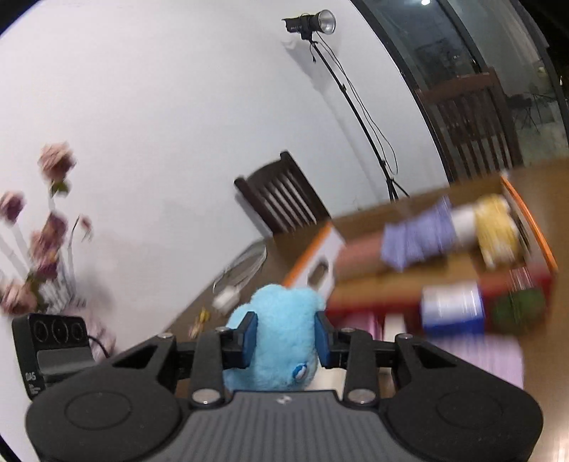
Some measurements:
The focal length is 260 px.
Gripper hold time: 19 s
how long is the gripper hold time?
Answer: The hold time is 19 s.
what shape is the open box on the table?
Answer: It's rectangular with low sides.
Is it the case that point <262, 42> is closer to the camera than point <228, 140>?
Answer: No
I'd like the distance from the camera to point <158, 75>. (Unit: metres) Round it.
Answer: 0.77
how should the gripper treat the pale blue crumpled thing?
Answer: grip it gently, don't squash it
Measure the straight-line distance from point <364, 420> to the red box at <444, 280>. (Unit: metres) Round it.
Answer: 0.31
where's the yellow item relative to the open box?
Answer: inside the box
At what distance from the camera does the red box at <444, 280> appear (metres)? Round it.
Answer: 0.29
